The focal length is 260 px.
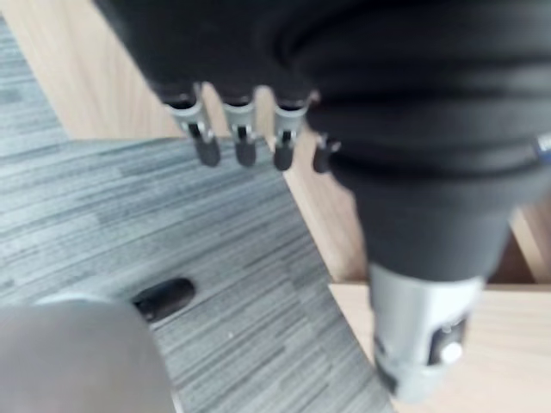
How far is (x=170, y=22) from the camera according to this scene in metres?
0.05

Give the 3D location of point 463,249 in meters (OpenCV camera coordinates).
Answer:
(0.034, 0.007, 0.049)

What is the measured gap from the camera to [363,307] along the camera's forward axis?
0.64 metres

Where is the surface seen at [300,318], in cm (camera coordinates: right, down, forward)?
(4.3, 26.2, 63.5)

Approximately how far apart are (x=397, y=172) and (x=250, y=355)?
61.3 cm

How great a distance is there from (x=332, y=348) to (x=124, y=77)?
690 millimetres

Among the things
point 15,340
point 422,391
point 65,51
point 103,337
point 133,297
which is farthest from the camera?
point 133,297

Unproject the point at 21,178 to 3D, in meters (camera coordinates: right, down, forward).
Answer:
(-0.459, -0.057, 0.459)

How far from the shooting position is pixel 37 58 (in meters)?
0.27

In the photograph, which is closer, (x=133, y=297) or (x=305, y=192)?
(x=133, y=297)

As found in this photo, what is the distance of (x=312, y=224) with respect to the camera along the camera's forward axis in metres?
0.69

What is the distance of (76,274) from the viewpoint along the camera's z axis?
0.46 metres

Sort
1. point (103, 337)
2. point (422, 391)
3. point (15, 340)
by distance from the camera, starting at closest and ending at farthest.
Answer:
point (422, 391)
point (15, 340)
point (103, 337)

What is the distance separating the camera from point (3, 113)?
1.524 feet

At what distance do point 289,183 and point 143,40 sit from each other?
64.3 cm

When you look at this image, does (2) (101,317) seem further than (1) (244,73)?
Yes

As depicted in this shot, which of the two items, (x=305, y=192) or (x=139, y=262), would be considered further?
(x=305, y=192)

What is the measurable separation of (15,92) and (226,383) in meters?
0.69

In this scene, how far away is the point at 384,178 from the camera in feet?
0.17

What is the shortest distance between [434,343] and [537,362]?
0.43 metres

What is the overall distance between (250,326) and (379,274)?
0.56m

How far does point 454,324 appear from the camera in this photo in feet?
0.25

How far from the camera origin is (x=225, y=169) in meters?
0.63
